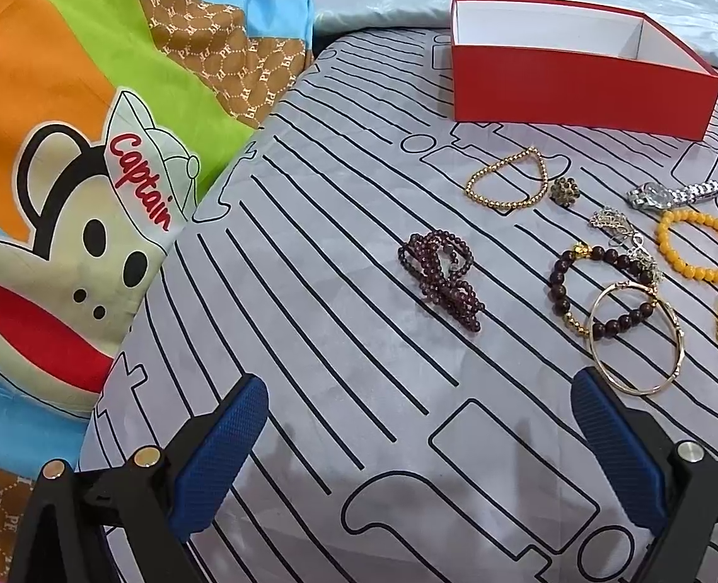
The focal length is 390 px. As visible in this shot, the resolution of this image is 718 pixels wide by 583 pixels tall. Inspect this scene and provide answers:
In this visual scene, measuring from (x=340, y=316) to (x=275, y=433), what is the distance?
67mm

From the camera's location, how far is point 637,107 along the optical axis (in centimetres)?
21.4

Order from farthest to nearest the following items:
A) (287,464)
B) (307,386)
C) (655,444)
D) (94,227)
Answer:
(94,227), (307,386), (287,464), (655,444)

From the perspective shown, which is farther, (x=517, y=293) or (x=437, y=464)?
(x=517, y=293)

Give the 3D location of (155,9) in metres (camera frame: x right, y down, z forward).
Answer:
(-0.225, -0.277, 0.279)

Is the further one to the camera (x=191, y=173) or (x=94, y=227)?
(x=191, y=173)

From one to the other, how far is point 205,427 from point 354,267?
13.7 cm

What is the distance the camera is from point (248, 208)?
0.840 ft

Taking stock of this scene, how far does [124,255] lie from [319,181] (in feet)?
0.479

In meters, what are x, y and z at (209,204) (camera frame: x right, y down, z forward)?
(-0.113, -0.062, 0.269)

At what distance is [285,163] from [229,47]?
25.3cm

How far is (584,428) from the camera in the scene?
0.099 m

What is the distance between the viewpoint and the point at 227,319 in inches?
8.24

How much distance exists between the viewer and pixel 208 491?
0.080 m

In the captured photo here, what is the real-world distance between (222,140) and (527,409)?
335 mm

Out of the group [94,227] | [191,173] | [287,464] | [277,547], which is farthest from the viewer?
[191,173]

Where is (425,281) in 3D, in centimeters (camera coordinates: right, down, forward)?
(3.4, -0.5, 19.6)

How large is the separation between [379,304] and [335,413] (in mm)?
60

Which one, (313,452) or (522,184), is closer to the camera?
(313,452)

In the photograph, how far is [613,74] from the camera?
19.9 cm

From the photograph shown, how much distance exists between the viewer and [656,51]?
0.841 ft

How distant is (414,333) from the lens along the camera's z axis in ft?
0.607

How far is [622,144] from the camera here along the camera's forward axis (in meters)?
0.227
